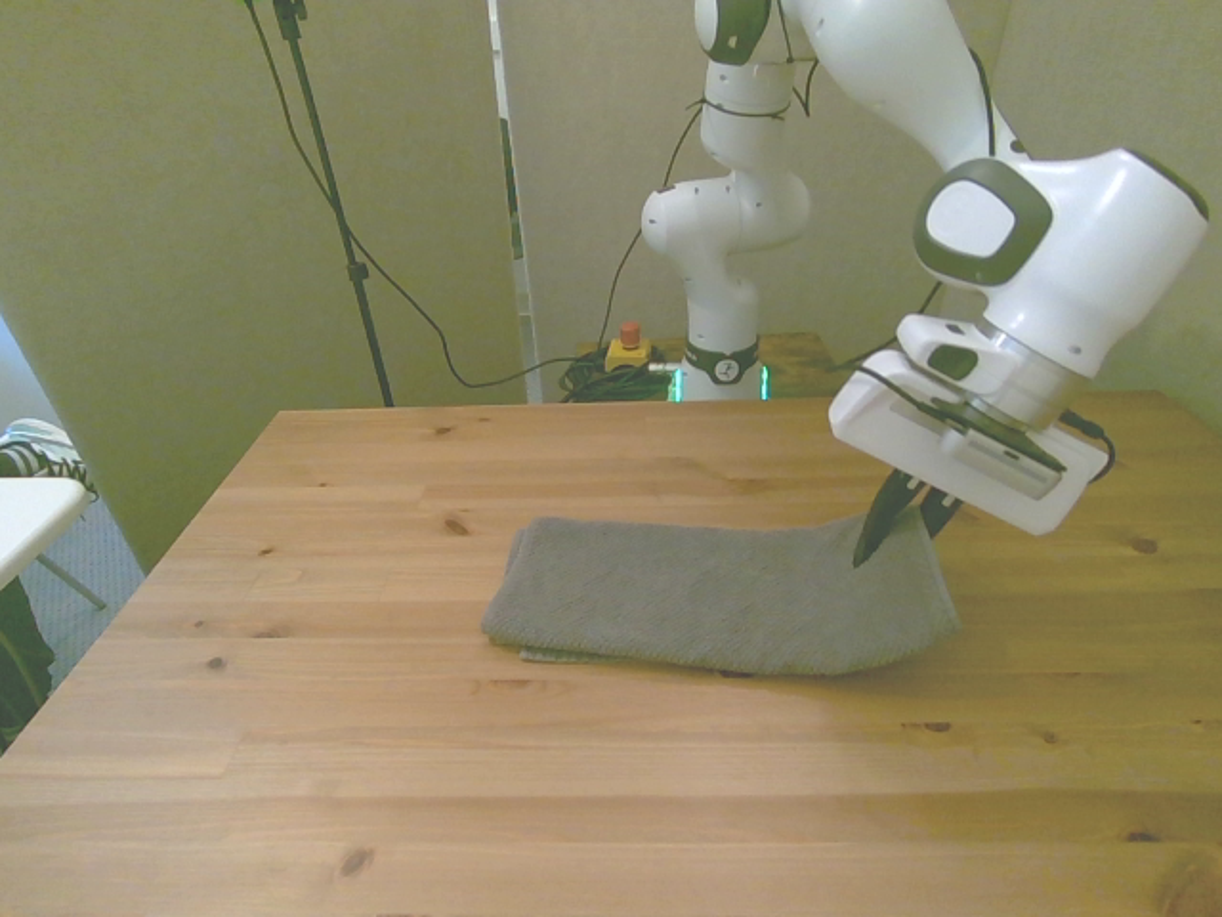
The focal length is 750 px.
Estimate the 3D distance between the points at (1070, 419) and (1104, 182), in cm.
16.8
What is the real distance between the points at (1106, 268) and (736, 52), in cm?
46.4
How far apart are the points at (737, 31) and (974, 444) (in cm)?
48.2
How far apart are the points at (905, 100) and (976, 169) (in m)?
0.161
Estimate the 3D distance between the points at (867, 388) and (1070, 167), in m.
0.196
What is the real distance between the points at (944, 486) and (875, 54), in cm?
36.8
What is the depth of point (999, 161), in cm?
53.9
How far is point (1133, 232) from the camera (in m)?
0.470
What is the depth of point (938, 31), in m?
0.623
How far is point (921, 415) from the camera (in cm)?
56.5
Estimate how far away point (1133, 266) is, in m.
0.474
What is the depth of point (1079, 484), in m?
0.566
